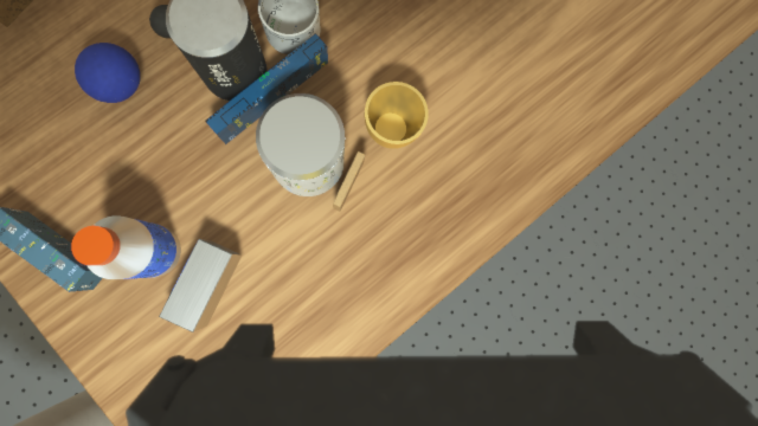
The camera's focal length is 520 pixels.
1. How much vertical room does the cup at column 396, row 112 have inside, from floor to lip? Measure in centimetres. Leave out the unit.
5.5
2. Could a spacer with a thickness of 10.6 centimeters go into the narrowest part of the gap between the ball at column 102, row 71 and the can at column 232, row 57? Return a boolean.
false
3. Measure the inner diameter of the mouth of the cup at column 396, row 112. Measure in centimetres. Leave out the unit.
5.5
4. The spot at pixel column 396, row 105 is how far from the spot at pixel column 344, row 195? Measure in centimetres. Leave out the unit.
11.6
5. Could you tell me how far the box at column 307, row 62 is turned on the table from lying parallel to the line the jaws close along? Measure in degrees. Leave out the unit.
41
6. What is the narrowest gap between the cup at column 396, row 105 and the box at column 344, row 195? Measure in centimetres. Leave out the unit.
1.8
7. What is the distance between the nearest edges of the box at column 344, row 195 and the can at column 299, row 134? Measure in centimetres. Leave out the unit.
0.8
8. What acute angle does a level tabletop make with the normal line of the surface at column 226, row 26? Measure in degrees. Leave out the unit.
90
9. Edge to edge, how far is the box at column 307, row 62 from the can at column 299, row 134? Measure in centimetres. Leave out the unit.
3.1
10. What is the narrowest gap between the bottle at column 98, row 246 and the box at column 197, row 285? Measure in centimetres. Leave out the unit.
2.1
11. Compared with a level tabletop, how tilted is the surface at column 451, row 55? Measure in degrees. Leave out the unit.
0
